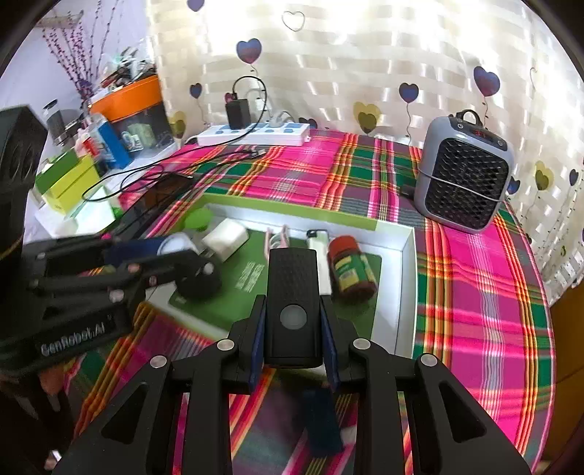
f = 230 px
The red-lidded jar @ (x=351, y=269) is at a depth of 17.1 cm.
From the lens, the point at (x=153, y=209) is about 28.8 cm away.
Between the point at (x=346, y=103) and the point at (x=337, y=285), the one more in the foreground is the point at (x=337, y=285).
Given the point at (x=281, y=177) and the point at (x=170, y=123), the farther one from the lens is the point at (x=170, y=123).
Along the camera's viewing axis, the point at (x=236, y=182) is 32.2 cm out.
